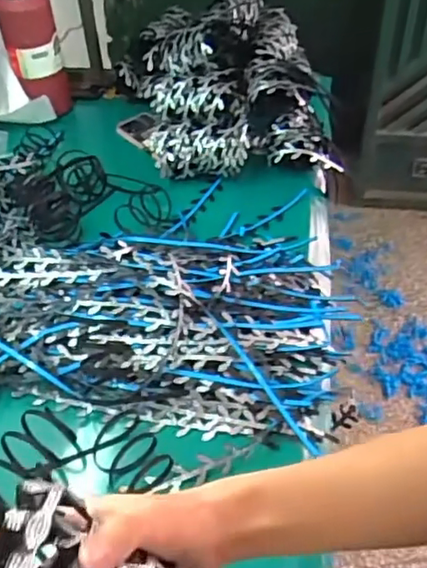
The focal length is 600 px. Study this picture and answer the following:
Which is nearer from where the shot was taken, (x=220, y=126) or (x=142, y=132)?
(x=220, y=126)

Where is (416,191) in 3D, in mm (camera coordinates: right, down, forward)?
(673, -310, 1987)

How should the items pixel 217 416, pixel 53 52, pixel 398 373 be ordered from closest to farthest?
pixel 217 416 < pixel 53 52 < pixel 398 373

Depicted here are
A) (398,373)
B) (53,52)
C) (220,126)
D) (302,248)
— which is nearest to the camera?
(302,248)

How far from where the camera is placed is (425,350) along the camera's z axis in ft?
5.391

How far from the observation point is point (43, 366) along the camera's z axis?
711 millimetres

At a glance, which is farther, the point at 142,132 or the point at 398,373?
the point at 398,373

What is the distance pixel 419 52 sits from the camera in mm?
1736

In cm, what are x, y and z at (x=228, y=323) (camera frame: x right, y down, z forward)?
(1.9, 4.8, 74.4)

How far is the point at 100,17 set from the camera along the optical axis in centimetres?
186.1

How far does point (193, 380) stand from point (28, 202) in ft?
1.262

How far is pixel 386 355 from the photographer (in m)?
1.638

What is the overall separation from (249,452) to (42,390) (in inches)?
10.11

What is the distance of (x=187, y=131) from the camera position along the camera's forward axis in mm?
943

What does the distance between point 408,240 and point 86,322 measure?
4.751 feet

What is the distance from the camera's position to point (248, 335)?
0.733 m

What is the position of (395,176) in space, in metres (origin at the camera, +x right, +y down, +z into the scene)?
(0.589, -0.348, 1.933)

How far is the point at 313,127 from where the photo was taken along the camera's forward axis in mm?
984

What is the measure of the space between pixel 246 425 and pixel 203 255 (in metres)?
0.253

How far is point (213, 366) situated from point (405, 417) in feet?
3.166

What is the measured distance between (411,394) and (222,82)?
38.66 inches

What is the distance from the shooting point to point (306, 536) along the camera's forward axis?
37.6cm

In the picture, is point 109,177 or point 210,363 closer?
point 210,363
